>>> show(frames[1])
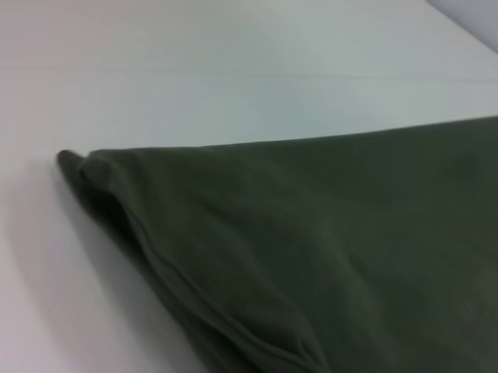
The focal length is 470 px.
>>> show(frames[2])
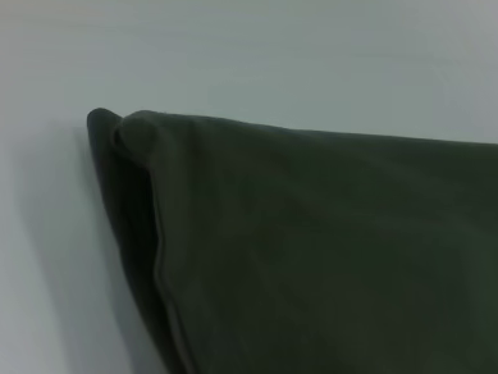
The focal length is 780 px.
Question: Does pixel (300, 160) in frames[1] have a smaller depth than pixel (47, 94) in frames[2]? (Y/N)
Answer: N.

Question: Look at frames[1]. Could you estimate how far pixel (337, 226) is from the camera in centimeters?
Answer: Approximately 33.1 cm.

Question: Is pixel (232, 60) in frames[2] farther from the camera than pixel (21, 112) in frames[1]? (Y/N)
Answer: Y.

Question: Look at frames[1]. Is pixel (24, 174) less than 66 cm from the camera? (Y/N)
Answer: Y.

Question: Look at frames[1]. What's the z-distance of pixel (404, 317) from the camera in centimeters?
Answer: Approximately 29.2 cm.

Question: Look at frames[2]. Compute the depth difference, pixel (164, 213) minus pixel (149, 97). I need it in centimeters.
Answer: Approximately -5.7 cm.

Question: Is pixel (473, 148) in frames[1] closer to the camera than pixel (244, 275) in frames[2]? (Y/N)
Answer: N.

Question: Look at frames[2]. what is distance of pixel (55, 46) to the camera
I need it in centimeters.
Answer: Approximately 35.2 cm.

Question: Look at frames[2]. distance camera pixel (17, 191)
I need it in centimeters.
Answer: Approximately 27.7 cm.

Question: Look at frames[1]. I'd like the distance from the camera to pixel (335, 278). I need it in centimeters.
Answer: Approximately 28.8 cm.

